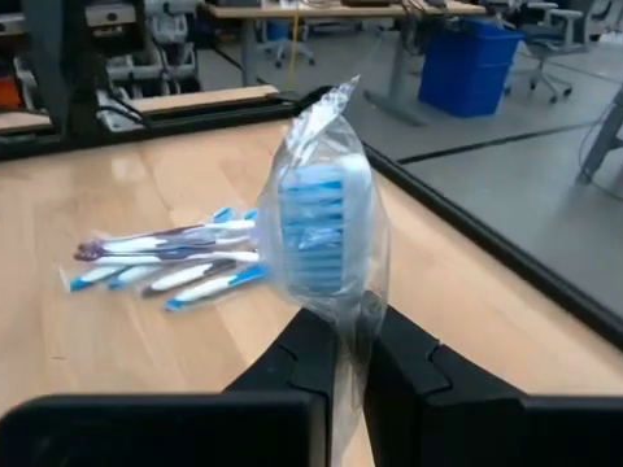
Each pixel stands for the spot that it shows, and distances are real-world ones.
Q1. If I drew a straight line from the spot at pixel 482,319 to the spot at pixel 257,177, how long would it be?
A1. 33.7 cm

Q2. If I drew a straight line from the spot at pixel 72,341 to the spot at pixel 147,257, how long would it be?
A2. 10.6 cm

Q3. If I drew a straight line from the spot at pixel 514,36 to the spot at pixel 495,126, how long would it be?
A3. 64.1 cm

